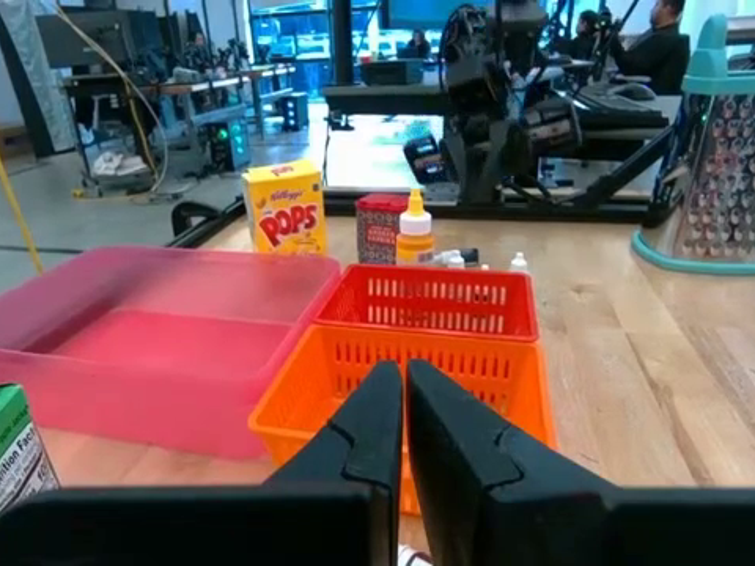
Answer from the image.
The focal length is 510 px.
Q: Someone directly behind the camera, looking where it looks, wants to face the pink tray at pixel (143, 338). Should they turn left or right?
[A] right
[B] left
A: B
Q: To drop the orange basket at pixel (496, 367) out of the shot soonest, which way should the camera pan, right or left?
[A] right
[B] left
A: B
